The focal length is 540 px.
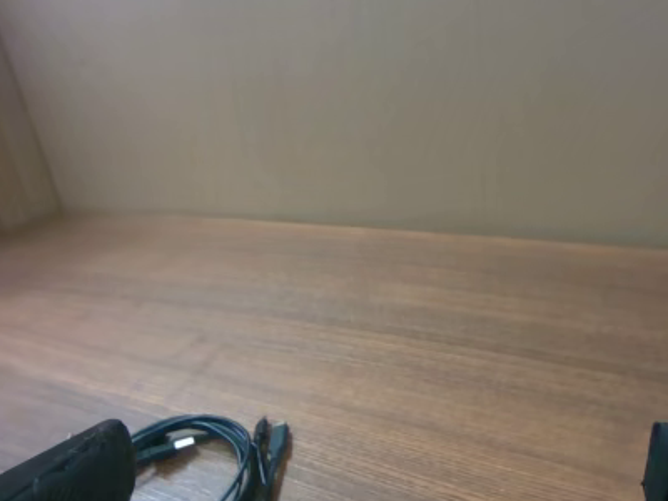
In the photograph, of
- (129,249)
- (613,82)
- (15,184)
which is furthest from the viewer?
(15,184)

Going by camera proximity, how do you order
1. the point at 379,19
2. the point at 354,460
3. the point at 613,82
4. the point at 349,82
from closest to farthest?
the point at 354,460, the point at 613,82, the point at 379,19, the point at 349,82

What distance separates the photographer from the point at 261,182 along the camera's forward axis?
81.3 cm

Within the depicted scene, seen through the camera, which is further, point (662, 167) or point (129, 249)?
point (129, 249)

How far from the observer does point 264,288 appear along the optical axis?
0.611m

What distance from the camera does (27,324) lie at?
0.628 m

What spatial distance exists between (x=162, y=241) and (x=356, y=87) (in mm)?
363

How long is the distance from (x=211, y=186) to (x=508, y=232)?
1.531ft

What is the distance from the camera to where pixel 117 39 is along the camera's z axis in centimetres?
83.4

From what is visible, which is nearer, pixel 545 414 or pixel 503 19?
pixel 545 414

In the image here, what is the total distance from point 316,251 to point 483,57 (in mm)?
300

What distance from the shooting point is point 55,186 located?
3.510 ft

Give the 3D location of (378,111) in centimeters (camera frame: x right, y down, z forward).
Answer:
(5.6, -17.1, 66.5)

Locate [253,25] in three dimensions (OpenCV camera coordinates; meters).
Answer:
(-0.101, -0.286, 0.705)

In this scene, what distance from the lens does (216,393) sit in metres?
0.449

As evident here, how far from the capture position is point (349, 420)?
38.9cm

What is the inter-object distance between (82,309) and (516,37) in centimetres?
55.9

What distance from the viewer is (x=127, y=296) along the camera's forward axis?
0.654 m

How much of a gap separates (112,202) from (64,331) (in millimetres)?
460

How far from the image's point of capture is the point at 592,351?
1.326ft

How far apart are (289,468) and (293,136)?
491 mm

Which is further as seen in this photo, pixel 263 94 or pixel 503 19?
pixel 263 94

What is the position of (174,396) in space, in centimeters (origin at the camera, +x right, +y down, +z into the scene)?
(-12.7, 11.8, 45.5)
